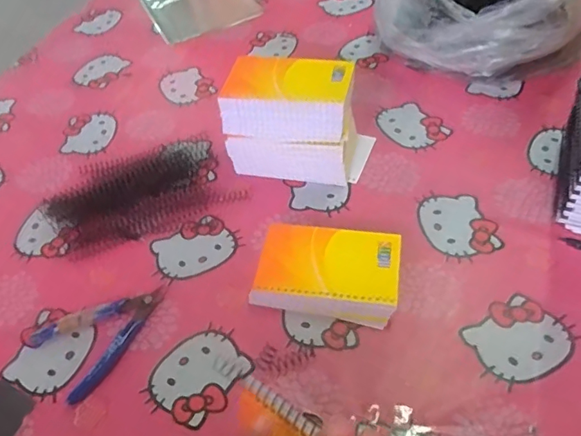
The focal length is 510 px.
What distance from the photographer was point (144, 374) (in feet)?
1.46

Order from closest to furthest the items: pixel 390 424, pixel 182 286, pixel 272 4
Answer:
1. pixel 390 424
2. pixel 182 286
3. pixel 272 4

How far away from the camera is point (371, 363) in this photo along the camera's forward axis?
43.4 centimetres

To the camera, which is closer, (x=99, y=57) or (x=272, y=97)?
(x=272, y=97)

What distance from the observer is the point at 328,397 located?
0.42 m

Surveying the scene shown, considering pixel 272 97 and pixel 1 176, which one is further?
pixel 1 176

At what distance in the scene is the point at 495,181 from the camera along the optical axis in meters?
0.56

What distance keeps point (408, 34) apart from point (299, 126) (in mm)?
235

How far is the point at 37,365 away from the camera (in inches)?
18.11

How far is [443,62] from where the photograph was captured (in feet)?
2.11

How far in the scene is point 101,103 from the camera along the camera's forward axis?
28.33 inches

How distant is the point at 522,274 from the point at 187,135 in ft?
1.39

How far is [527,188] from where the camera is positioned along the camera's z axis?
0.55 meters

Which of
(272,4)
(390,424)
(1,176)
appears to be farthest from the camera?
(272,4)

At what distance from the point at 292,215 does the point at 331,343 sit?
15.7 centimetres

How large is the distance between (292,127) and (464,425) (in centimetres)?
32.4

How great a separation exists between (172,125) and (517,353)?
1.588 feet

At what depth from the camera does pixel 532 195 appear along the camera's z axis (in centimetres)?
54.3

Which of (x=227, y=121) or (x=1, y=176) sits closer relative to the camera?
(x=227, y=121)

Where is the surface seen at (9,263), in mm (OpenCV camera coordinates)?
(-299, 49, 542)

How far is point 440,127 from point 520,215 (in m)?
0.16

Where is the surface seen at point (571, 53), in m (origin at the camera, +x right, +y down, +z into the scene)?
(0.357, -0.209, 0.645)

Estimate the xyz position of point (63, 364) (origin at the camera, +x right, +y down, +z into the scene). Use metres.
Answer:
(-0.206, 0.133, 0.460)
